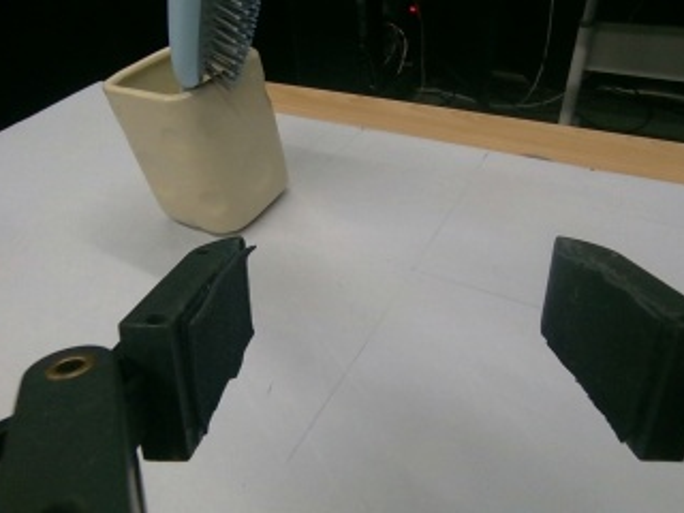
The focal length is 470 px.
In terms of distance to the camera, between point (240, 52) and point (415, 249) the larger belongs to point (415, 249).
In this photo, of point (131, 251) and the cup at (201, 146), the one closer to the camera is the cup at (201, 146).
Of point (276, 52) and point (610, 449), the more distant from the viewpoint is point (276, 52).
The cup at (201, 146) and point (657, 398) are 10.5 in apart.
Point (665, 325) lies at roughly 2.6 in from the camera.
